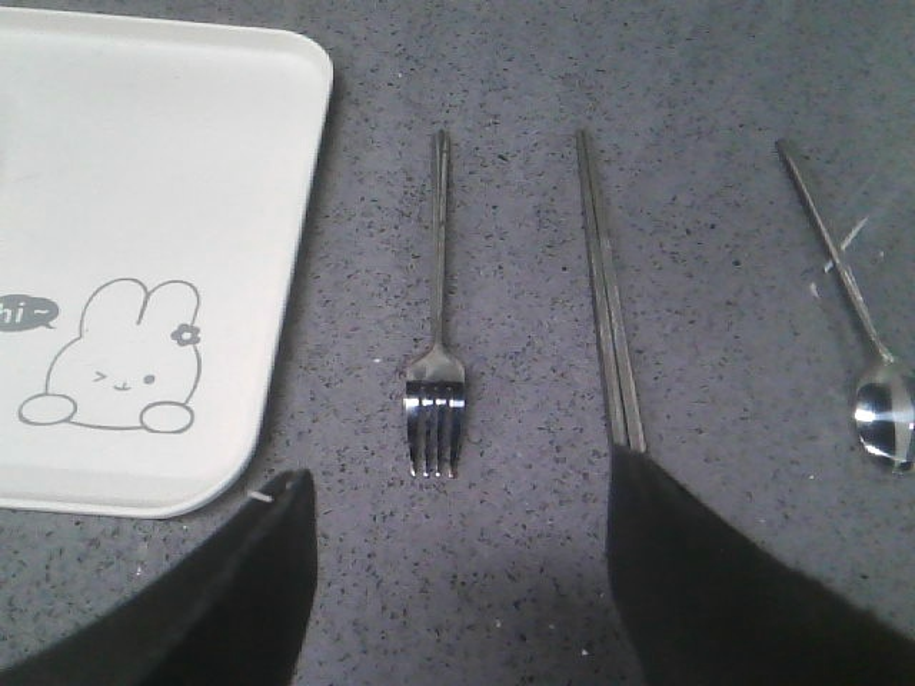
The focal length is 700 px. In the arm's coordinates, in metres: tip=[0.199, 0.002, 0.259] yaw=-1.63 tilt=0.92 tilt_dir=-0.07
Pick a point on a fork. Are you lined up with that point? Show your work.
Fork: pixel (433, 399)
Where the gripper would land if it went straight down: (465, 654)
Gap right in the picture ≈ -0.011 m
Gap up in the picture ≈ 0.091 m
Picture right, in the arm's axes = (cos(yaw), sin(yaw)) = (cos(-1.63), sin(-1.63)) = (-0.059, -0.998)
Picture up, in the arm's axes = (-sin(yaw), cos(yaw)) = (0.998, -0.059)
Move = gap right × picture right + gap up × picture up = -0.011 × (-0.059, -0.998) + 0.091 × (0.998, -0.059) = (0.091, 0.006) m
Goal = tip + move = (0.199, 0.002) + (0.091, 0.006) = (0.290, 0.008) m
Length of the move = √(0.091² + 0.006²) = 0.091 m
Lined up (within 0.02 m)? 0.091 ≥ 0.02, so no
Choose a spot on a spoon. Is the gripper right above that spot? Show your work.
Spoon: pixel (884, 406)
Where the gripper would land if it went straight down: (465, 654)
Gap right in the picture ≈ 0.174 m
Gap up in the picture ≈ 0.091 m
Picture right, in the arm's axes = (cos(yaw), sin(yaw)) = (cos(-1.63), sin(-1.63)) = (-0.059, -0.998)
Picture up, in the arm's axes = (-sin(yaw), cos(yaw)) = (0.998, -0.059)
Move = gap right × picture right + gap up × picture up = 0.174 × (-0.059, -0.998) + 0.091 × (0.998, -0.059) = (0.081, -0.179) m
Goal = tip + move = (0.199, 0.002) + (0.081, -0.179) = (0.280, -0.177) m
Length of the move = √(0.081² + (-0.179)²) = 0.196 m
Lined up (within 0.02 m)? 0.196 ≥ 0.02, so no
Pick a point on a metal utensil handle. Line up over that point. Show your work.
Metal utensil handle: pixel (802, 177)
Where the gripper would land if it went straight down: (465, 654)
Gap right in the picture ≈ 0.178 m
Gap up in the picture ≈ 0.223 m
Picture right, in the arm's axes = (cos(yaw), sin(yaw)) = (cos(-1.63), sin(-1.63)) = (-0.059, -0.998)
Picture up, in the arm's axes = (-sin(yaw), cos(yaw)) = (0.998, -0.059)
Move = gap right × picture right + gap up × picture up = 0.178 × (-0.059, -0.998) + 0.223 × (0.998, -0.059) = (0.212, -0.191) m
Goal = tip + move = (0.199, 0.002) + (0.212, -0.191) = (0.411, -0.189) m
Length of the move = √(0.212² + (-0.191)²) = 0.285 m
Already lined up (within 0.02 m)? 0.285 ≥ 0.02, so no
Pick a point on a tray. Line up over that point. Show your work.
Tray: pixel (160, 142)
Where the gripper would land if it went straight down: (465, 654)
Gap right in the picture ≈ -0.149 m
Gap up in the picture ≈ 0.236 m
Picture right, in the arm's axes = (cos(yaw), sin(yaw)) = (cos(-1.63), sin(-1.63)) = (-0.059, -0.998)
Picture up, in the arm's axes = (-sin(yaw), cos(yaw)) = (0.998, -0.059)
Move = gap right × picture right + gap up × picture up = -0.149 × (-0.059, -0.998) + 0.236 × (0.998, -0.059) = (0.244, 0.135) m
Goal = tip + move = (0.199, 0.002) + (0.244, 0.135) = (0.443, 0.137) m
Length of the move = √(0.244² + 0.135²) = 0.279 m
Already lined up (within 0.02 m)? 0.279 ≥ 0.02, so no
